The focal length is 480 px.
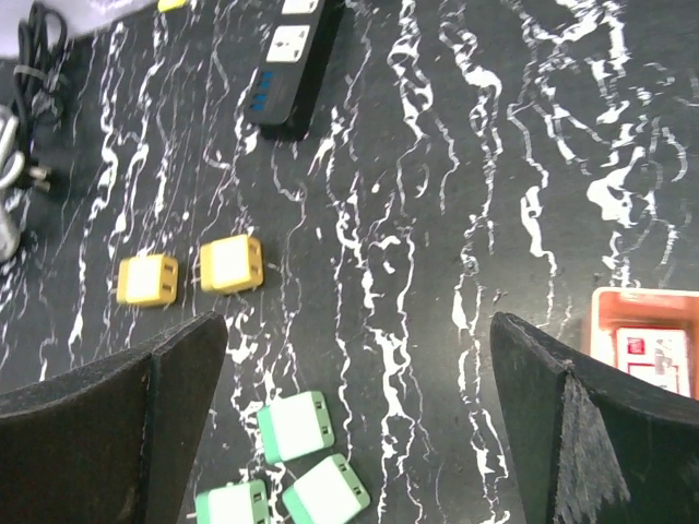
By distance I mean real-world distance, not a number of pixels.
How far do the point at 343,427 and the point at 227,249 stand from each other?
16.9 cm

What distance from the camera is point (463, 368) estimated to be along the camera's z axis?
0.324m

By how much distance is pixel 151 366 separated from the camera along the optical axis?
0.344ft

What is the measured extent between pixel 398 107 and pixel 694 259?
0.807 feet

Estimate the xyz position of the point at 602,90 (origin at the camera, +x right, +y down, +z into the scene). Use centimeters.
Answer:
(18.5, -12.6, 33.4)

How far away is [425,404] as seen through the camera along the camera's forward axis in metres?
0.328

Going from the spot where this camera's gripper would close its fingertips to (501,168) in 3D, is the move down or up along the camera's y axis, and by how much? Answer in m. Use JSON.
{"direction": "up", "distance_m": 0.089}

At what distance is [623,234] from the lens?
1.001 feet

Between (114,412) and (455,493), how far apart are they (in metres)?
0.274

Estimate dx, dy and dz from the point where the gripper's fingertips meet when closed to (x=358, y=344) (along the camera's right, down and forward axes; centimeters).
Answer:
(0.6, 4.3, 20.8)

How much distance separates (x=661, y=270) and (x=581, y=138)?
0.356 ft

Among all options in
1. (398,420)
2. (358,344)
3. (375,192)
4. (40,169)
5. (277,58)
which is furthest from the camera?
(40,169)

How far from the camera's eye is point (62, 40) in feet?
1.951

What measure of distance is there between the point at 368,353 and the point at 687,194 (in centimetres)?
24.3

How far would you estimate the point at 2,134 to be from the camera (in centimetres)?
48.9

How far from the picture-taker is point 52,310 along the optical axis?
49.1 centimetres

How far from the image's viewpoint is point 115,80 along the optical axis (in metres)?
0.546

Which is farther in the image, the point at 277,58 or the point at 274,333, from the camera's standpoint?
the point at 277,58

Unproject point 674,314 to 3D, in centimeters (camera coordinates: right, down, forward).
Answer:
(17.9, 2.9, 24.7)

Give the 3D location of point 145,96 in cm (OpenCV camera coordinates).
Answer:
(-21.7, -17.7, 51.9)

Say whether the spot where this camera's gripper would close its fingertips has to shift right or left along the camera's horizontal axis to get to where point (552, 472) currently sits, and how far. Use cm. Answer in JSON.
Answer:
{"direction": "right", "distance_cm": 4.0}

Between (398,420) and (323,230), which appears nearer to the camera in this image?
(398,420)

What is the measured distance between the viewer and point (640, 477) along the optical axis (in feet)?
0.202

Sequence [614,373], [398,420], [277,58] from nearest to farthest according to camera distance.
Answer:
[614,373]
[398,420]
[277,58]

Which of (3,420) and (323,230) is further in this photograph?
(323,230)

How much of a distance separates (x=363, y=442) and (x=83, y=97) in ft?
1.635

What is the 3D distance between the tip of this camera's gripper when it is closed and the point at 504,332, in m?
0.046
